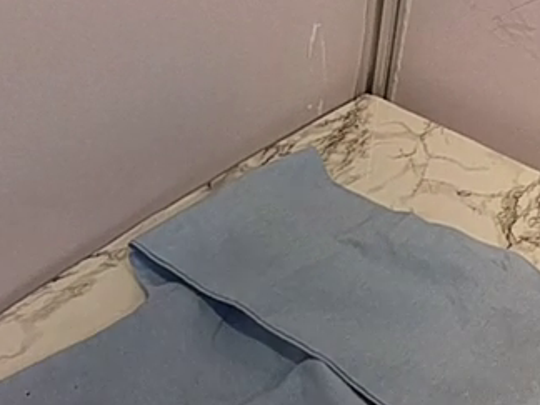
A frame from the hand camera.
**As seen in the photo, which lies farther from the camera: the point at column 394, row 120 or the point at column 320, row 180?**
The point at column 394, row 120.

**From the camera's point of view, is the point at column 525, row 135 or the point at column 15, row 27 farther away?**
The point at column 525, row 135.

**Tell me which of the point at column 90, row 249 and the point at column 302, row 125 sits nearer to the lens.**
The point at column 90, row 249.

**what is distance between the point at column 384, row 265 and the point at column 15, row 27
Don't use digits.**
Twenty-nine centimetres.

